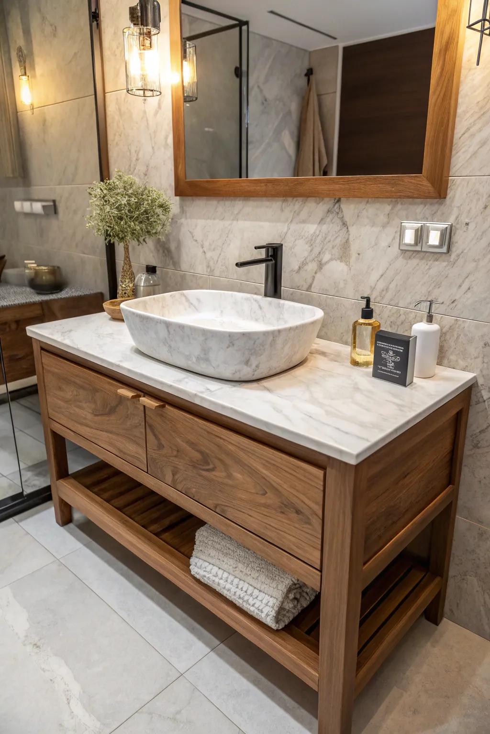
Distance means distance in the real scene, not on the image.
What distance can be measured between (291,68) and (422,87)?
0.41m

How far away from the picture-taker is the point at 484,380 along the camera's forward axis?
4.61 feet

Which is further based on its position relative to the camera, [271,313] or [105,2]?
[105,2]

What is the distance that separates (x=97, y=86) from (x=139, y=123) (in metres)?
0.28

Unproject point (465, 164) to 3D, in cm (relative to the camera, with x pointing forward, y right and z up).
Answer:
(131, 54, 50)

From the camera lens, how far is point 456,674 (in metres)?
1.49

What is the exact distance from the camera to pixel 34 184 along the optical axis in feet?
7.04

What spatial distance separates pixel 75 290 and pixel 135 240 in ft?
1.76

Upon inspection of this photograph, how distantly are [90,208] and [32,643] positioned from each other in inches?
64.6

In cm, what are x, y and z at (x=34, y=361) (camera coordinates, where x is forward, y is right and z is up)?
(200, -78, 2)

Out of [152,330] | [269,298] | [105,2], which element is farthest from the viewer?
[105,2]

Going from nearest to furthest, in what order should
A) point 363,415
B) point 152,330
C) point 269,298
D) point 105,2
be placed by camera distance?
point 363,415 → point 152,330 → point 269,298 → point 105,2

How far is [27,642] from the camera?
5.26 feet

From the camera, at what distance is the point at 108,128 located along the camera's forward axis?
2309mm

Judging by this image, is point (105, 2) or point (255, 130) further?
point (105, 2)

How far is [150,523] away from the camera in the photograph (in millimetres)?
1793

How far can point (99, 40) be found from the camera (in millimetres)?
2188

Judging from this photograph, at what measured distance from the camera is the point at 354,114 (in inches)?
56.6

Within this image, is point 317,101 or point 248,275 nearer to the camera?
point 317,101

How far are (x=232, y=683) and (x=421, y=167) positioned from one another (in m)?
1.46

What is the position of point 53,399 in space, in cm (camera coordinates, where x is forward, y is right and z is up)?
(191, -68, -11)

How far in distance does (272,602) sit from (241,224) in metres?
1.20

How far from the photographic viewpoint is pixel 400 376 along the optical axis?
4.28 ft
